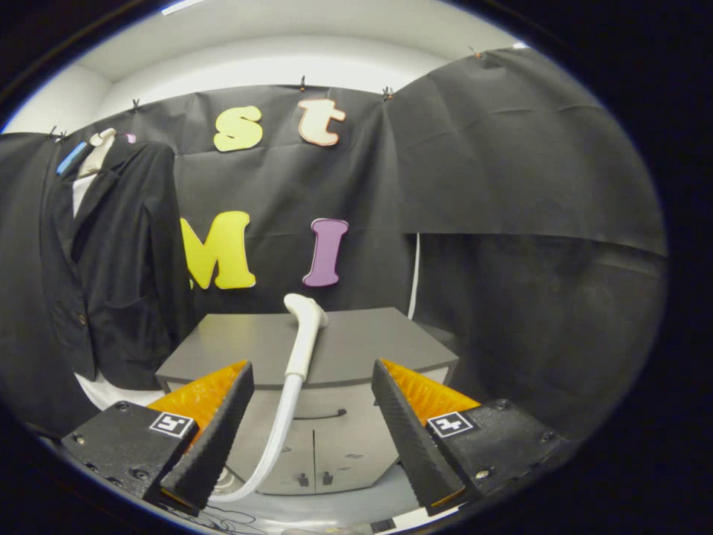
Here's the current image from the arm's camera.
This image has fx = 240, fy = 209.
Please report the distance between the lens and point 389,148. 868 mm.
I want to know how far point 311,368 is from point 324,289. 607 mm.
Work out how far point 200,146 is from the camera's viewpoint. 657 mm.
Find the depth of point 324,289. 953 mm.
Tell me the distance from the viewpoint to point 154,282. 331 mm.
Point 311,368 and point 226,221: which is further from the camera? Point 226,221.
